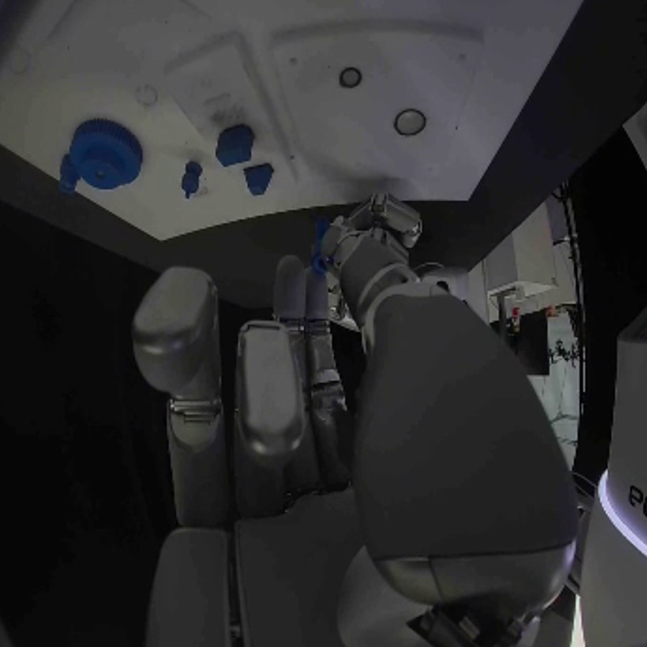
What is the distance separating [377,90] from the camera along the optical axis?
126 mm

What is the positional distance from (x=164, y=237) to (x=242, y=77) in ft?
0.791

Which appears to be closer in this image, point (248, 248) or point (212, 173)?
point (212, 173)

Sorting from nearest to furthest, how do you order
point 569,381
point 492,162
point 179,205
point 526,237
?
point 492,162 → point 179,205 → point 526,237 → point 569,381

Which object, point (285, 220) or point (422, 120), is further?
point (285, 220)

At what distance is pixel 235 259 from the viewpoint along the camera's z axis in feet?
1.313

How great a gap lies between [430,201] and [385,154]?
0.097 m

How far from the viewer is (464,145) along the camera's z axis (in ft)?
0.536

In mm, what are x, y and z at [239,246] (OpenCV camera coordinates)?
(-124, -89, 355)

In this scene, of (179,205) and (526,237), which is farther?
(526,237)

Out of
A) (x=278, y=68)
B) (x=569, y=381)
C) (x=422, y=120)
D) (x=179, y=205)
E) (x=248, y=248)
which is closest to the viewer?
(x=278, y=68)

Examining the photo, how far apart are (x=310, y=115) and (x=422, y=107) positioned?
0.073m

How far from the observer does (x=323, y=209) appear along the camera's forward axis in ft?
0.892

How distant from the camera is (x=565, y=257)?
1.650 m

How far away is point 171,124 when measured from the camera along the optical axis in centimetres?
14.5

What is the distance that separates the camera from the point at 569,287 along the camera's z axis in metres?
1.625

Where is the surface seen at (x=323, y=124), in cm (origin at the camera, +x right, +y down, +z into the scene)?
(-0.3, -11.0, 15.6)

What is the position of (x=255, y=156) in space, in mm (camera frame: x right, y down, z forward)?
(-55, -104, 181)

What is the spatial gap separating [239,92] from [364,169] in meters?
0.116

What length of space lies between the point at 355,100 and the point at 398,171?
82 millimetres

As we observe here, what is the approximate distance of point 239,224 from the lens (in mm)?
295

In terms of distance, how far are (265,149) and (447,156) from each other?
0.146 metres

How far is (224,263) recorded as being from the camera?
0.409m
